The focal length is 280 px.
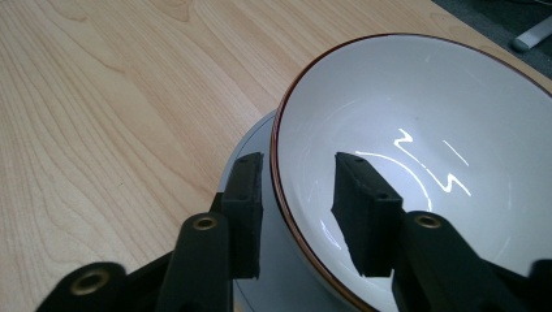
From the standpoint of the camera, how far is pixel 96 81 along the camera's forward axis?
0.625 feet

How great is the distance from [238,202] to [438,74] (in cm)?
11.9

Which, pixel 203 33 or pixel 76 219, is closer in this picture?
pixel 76 219

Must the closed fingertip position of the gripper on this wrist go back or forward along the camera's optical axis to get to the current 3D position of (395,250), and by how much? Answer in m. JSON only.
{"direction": "back", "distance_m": 0.042}

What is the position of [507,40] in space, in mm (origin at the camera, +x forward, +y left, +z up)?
(1328, -1094, 544)

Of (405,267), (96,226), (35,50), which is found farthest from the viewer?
(35,50)

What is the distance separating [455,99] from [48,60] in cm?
25.6

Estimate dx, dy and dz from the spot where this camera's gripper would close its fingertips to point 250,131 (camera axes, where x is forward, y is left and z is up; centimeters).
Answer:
(6.3, 2.4, 2.1)

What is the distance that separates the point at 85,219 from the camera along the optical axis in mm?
150

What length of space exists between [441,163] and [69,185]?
20.3cm

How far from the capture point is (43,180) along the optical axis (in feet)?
0.52

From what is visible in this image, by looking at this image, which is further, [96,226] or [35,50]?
[35,50]

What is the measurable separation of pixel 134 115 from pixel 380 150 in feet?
0.50

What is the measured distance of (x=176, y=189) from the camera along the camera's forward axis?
0.16 m

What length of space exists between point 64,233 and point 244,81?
13.8cm

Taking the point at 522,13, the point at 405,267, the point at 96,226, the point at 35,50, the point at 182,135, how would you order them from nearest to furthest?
1. the point at 405,267
2. the point at 96,226
3. the point at 182,135
4. the point at 35,50
5. the point at 522,13

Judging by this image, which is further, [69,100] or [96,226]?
[69,100]

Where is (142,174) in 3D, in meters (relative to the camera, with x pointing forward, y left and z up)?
(0.163, 0.077, -0.011)

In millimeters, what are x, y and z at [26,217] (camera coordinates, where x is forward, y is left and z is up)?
(149, 132, -33)

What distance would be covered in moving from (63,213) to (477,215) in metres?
0.21

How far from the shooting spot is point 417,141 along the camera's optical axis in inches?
5.91

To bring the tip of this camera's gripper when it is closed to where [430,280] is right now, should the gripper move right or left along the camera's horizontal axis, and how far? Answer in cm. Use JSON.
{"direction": "right", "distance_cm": 2.0}

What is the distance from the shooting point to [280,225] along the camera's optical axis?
0.492 ft

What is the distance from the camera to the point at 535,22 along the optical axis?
1.40 meters

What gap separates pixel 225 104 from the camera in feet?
0.62

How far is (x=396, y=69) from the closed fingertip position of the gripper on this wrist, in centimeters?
7.1

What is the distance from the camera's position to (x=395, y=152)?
154 millimetres
